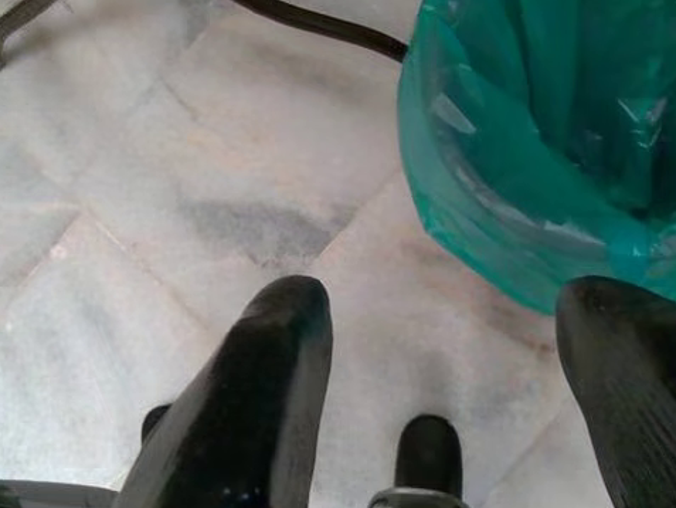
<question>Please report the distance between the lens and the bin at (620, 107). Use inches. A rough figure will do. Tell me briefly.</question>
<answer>About 21 inches.</answer>
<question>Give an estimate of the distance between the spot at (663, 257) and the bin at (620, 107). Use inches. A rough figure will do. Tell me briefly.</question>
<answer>It comes to 9 inches.</answer>
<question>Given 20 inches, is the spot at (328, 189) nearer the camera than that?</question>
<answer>no</answer>
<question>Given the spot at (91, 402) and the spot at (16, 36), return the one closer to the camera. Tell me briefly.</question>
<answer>The spot at (91, 402) is closer.</answer>
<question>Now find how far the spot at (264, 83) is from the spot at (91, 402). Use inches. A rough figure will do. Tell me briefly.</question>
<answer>It's about 18 inches.</answer>
